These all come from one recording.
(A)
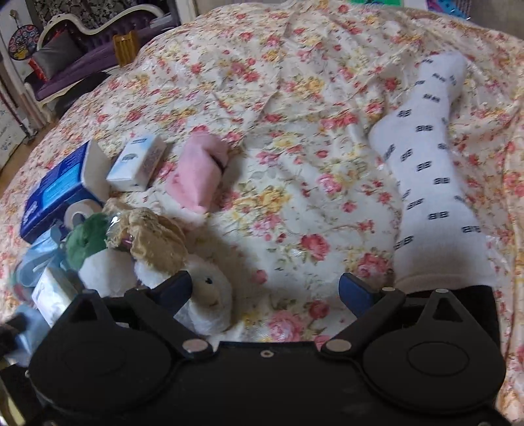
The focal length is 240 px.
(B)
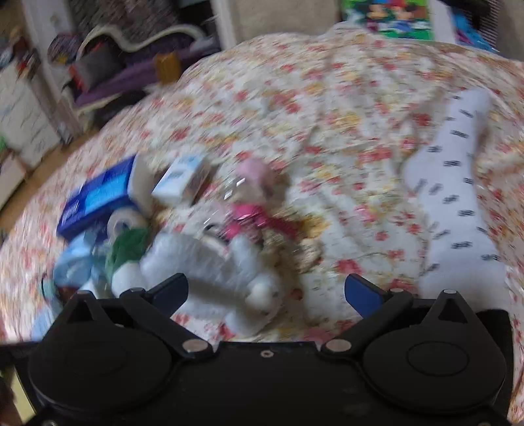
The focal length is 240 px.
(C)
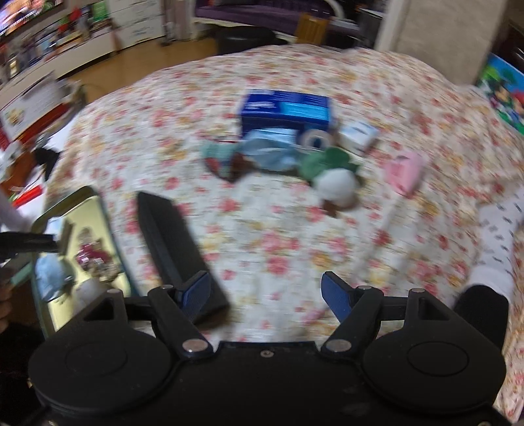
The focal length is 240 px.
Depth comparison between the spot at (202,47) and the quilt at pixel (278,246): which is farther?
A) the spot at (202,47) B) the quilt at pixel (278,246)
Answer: A
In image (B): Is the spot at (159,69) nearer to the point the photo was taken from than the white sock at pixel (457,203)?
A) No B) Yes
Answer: A
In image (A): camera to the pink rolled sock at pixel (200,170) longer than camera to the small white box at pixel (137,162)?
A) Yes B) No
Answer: B
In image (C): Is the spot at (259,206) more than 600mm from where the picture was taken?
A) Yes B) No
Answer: B
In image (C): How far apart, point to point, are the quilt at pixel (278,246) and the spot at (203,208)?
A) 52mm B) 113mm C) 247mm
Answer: B
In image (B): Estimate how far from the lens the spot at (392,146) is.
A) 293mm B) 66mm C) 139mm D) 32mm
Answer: A
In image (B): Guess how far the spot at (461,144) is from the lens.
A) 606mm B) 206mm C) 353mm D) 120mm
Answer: B
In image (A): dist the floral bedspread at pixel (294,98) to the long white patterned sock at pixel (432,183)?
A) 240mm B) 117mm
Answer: A
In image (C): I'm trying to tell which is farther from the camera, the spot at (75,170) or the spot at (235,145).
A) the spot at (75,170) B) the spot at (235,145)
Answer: A
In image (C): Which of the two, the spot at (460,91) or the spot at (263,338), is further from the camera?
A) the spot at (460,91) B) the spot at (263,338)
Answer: A
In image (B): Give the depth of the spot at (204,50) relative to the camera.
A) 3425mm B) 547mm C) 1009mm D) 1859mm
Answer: C
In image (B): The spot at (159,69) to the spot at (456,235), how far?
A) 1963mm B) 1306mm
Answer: B
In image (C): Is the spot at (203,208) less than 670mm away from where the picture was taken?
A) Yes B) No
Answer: A
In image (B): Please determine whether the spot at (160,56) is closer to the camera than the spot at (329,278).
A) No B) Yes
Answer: A
